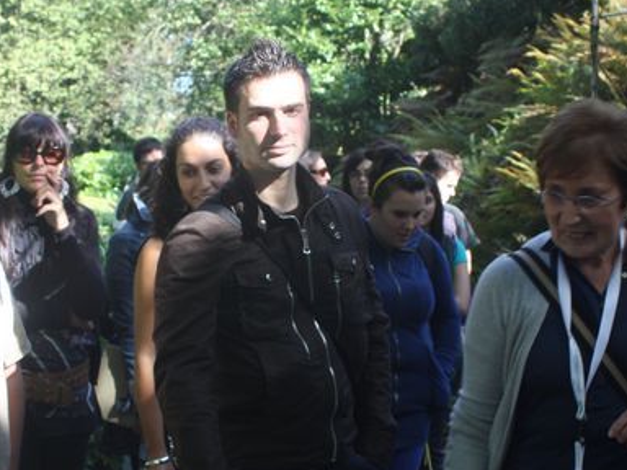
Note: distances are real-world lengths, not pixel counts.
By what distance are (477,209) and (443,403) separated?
6091 millimetres

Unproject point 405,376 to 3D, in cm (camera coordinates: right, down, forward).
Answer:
(40, 61, 509)

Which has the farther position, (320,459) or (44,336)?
(44,336)

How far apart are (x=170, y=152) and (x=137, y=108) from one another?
105 ft

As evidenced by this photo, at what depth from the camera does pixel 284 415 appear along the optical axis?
308 centimetres

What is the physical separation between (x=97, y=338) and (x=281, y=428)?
2.19 meters

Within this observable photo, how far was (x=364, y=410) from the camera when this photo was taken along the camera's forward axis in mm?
3371

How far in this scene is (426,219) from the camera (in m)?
5.22

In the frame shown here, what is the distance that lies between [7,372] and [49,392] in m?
1.16

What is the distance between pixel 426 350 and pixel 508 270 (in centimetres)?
228

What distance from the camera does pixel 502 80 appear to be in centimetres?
1335

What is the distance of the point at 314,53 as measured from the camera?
2132cm

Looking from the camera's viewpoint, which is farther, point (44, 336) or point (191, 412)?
point (44, 336)

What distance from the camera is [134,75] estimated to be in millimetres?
35528

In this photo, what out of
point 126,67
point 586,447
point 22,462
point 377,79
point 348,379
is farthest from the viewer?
point 126,67

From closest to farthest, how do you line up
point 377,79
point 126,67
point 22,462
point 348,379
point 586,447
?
point 586,447
point 348,379
point 22,462
point 377,79
point 126,67

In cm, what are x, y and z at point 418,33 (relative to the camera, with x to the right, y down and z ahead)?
(163, -312, 1817)

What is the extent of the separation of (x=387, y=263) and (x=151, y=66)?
102 feet

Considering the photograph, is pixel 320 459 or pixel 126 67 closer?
pixel 320 459

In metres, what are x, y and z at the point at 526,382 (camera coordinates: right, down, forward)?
(0.51, 0.35, 2.82)

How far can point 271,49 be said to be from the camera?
3242 mm

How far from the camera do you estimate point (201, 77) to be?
33.1m

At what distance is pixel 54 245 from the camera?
4859mm
